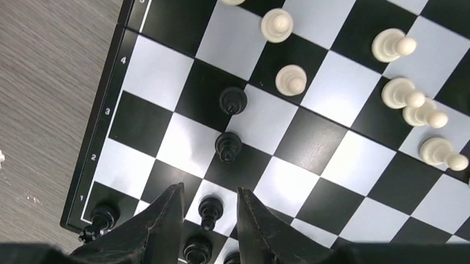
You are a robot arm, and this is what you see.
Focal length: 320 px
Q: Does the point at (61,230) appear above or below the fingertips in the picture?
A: below
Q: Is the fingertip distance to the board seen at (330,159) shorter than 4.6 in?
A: yes
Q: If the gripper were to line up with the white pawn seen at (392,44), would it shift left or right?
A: right
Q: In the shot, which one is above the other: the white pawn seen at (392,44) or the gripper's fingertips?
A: the white pawn seen at (392,44)
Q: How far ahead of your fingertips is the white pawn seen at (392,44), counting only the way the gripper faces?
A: 5.1 cm
